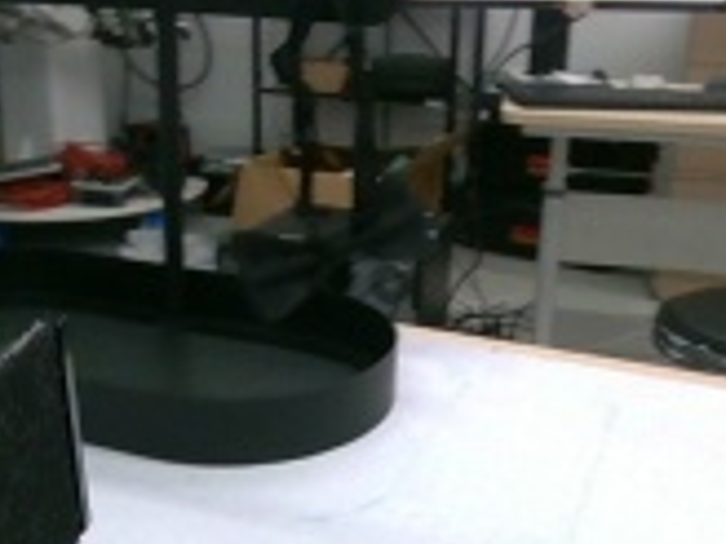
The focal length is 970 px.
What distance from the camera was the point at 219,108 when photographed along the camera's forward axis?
360.2 centimetres

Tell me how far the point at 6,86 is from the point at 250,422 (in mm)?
2967

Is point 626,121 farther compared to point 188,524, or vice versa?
point 626,121

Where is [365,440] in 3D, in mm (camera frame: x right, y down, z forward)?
(1, 73, 410)

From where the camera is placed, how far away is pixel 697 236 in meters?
1.956

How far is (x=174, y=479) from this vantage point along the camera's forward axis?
37.2 centimetres

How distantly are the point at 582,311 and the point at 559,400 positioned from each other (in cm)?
222.1

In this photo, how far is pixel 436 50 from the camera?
3.395m

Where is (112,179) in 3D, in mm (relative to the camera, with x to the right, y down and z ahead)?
(-788, -289, 3059)

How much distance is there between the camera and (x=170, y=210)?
520mm

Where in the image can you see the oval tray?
(117, 382)

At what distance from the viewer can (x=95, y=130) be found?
128.31 inches

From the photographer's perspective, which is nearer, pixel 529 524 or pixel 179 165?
pixel 529 524

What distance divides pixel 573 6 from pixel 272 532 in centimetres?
161.7

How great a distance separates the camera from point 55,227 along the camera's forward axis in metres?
2.979

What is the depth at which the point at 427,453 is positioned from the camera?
40.0 cm

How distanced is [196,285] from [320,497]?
0.660ft

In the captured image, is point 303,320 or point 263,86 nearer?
point 303,320
